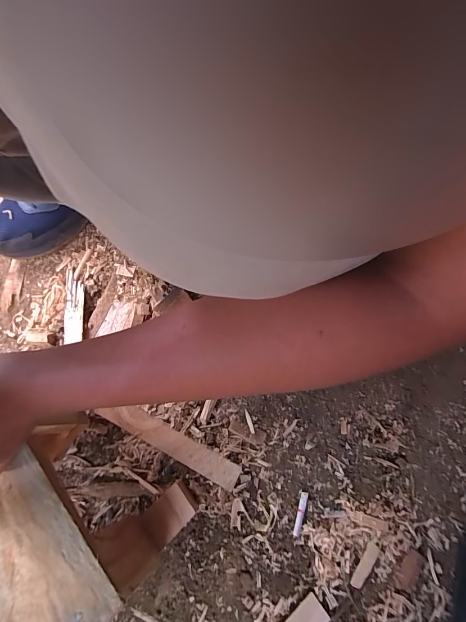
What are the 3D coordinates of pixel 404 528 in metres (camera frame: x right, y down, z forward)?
(0.199, 0.253, 0.392)

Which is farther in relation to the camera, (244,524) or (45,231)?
(45,231)

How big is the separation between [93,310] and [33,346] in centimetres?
9.5

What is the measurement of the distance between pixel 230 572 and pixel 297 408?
0.199m

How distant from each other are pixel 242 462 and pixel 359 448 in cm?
15.1

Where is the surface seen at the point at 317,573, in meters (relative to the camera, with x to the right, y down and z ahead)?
(0.094, 0.295, 0.376)

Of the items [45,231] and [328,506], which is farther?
[45,231]

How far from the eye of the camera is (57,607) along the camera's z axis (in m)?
0.231

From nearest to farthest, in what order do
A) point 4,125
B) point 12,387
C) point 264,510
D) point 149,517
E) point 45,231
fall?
point 12,387, point 4,125, point 149,517, point 264,510, point 45,231

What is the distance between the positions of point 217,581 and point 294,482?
135 mm

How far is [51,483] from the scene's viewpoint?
26.6cm

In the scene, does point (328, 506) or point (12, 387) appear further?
point (328, 506)

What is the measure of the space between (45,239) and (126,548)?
0.414 meters

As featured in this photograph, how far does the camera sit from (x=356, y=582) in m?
0.370

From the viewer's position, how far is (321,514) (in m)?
0.400

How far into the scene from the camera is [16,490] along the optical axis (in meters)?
0.258

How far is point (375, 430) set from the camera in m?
0.430

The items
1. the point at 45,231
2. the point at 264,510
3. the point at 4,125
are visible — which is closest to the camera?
the point at 4,125

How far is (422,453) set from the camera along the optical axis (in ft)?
1.394

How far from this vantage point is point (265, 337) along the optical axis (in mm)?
169

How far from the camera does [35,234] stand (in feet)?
1.541

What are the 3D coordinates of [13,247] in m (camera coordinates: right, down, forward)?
(-0.319, -0.092, 0.462)

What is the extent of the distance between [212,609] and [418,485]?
278mm
